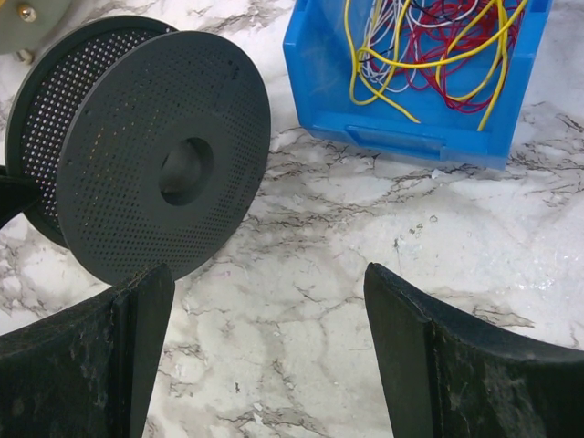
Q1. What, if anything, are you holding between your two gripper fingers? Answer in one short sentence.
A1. I'm not holding anything between my two fingers.

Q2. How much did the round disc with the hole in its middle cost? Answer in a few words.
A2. Can't tell from the photo.

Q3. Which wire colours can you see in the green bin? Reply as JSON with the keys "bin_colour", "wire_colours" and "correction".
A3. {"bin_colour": "blue", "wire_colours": ["yellow", "red", "white"], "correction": "The bin holding the wires is blue, not green."}

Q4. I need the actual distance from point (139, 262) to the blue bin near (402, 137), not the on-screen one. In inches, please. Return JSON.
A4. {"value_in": 8.3}

